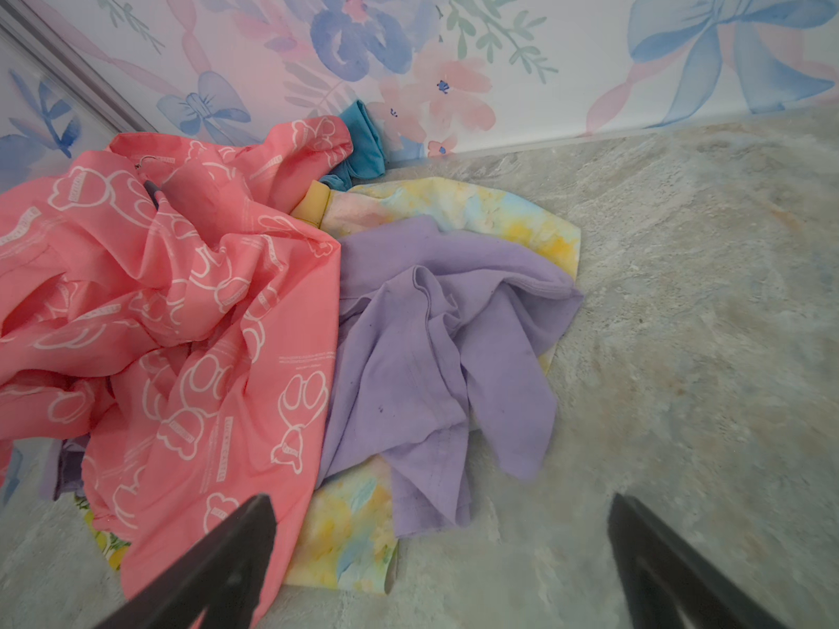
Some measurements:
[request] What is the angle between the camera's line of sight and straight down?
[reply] Approximately 37 deg.
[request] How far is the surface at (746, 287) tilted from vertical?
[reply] Approximately 90 deg.
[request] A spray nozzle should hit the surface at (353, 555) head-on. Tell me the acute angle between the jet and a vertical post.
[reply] Approximately 25 deg.
